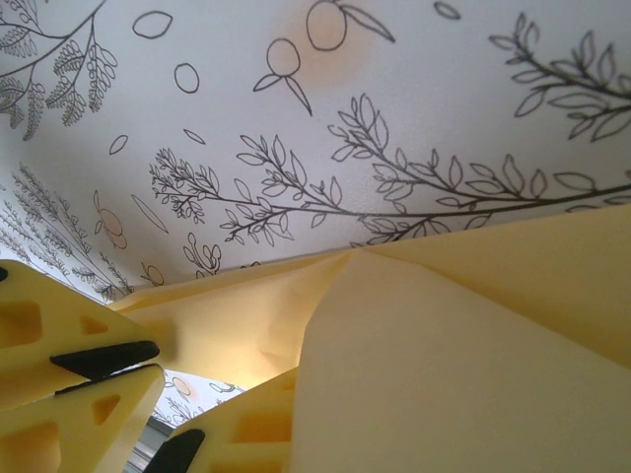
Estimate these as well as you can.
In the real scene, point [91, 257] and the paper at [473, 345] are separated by 0.129 meters, point to point.
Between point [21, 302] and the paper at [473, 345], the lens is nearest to the paper at [473, 345].
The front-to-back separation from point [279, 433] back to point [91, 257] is 0.060 meters.
